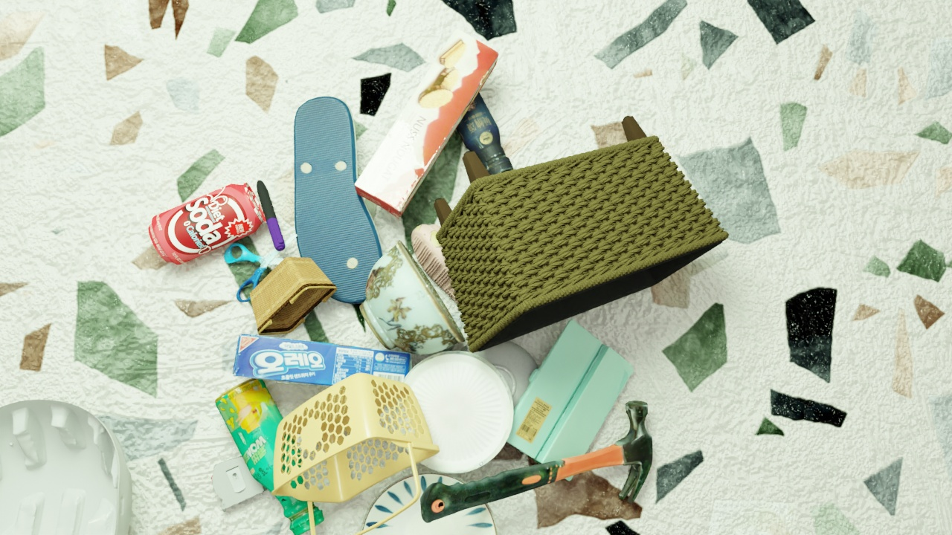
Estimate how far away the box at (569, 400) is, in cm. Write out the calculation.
Edge pixels: (598, 338), (531, 458)
True span parallel to the image plane ~ 18.6 cm
Span in the image = sqrt((598 - 531)**2 + (458 - 338)**2) = 137 px
Focal length ~ 680 px
Distance from the camera = focal length * true span / span in the image = 680 * 18.6 / 137 = 92.3 cm
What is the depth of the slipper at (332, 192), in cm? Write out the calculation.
Edge pixels: (307, 100), (352, 303)
True span parallel to the image plane ~ 29.5 cm
Span in the image = sqrt((352 - 307)**2 + (303 - 100)**2) = 208 px
Distance from the camera = focal length * true span / span in the image = 680 * 29.5 / 208 = 96.4 cm
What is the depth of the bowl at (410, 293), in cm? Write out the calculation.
Edge pixels: (379, 257), (448, 349)
True span parallel to the image plane ~ 15.2 cm
Span in the image = sqrt((448 - 379)**2 + (349 - 257)**2) = 115 px
Distance from the camera = focal length * true span / span in the image = 680 * 15.2 / 115 = 89.9 cm
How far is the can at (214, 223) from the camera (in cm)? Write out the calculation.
Edge pixels: (153, 246), (258, 201)
True span parallel to the image plane ~ 15.9 cm
Span in the image = sqrt((258 - 153)**2 + (246 - 201)**2) = 114 px
Distance from the camera = focal length * true span / span in the image = 680 * 15.9 / 114 = 94.8 cm
